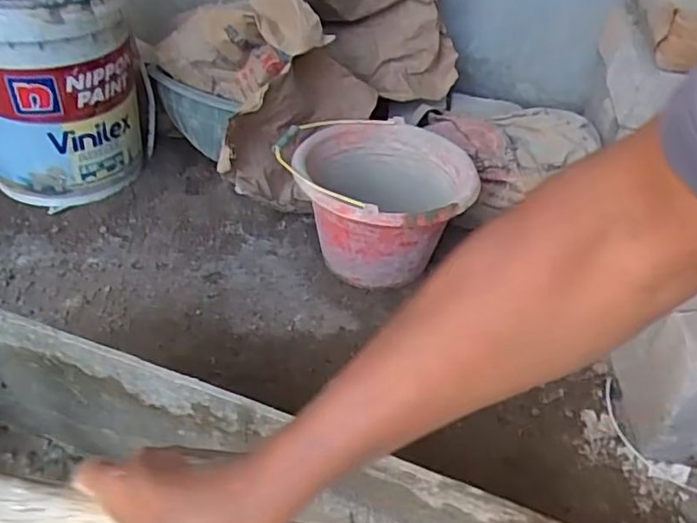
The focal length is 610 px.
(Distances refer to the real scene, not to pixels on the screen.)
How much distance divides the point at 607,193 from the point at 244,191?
79.8cm

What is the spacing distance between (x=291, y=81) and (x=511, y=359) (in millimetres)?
786

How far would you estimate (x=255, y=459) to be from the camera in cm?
35.1

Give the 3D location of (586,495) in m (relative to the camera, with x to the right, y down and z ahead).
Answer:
(0.303, 0.298, 0.786)

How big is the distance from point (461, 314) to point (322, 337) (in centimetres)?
64.0

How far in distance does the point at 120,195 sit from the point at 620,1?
110.0 cm

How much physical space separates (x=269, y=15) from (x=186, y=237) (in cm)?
40.2

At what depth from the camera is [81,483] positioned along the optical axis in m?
0.384

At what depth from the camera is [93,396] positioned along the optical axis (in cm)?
60.0

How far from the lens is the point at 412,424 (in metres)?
0.335

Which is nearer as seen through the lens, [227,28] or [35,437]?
[35,437]

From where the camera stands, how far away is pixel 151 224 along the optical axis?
110.3 centimetres

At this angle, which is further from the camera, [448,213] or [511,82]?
[511,82]

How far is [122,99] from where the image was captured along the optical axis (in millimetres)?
1061

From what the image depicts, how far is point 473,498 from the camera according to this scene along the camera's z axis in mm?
487

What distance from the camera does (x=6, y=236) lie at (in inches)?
42.14

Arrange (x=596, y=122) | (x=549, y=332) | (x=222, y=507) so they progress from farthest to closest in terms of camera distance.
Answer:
(x=596, y=122) > (x=222, y=507) > (x=549, y=332)

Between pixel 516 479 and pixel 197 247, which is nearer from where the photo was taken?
pixel 516 479

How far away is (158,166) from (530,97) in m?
0.883

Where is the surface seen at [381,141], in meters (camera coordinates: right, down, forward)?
(0.058, -0.209, 1.070)

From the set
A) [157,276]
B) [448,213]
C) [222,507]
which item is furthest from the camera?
[157,276]

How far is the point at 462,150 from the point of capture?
1035mm

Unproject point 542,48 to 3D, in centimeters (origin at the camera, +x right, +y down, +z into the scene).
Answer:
(44.5, -48.8, 140.4)
